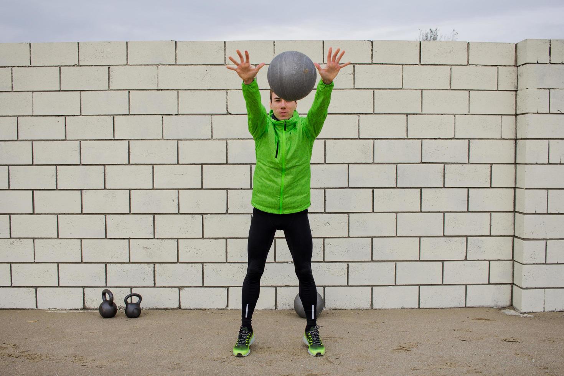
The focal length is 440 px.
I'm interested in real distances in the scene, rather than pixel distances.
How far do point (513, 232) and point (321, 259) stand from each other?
161 centimetres

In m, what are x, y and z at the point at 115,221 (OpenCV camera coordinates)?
(-1.36, 0.27, 3.59)

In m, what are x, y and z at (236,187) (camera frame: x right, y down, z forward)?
(-0.37, 0.00, 3.56)

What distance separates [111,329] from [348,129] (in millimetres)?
2363

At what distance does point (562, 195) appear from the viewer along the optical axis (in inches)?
139

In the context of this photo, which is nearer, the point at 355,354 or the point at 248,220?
the point at 355,354

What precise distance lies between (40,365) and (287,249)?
185 cm

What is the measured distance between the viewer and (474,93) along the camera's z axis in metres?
3.59

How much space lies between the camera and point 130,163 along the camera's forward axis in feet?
11.7

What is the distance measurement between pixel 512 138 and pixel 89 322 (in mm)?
3659

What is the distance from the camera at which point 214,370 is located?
2.55 m

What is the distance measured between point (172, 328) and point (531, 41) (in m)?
3.55

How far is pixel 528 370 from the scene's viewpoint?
254 centimetres

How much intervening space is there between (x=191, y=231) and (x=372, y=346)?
1647 millimetres

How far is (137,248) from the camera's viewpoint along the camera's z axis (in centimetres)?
359

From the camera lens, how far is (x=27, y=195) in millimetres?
3582

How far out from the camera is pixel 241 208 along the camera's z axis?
357 centimetres

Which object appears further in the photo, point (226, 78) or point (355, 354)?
point (226, 78)

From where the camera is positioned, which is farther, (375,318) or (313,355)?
(375,318)

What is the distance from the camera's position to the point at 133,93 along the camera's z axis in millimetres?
3557

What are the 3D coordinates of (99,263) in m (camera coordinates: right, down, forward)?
(-1.49, 0.61, 3.60)
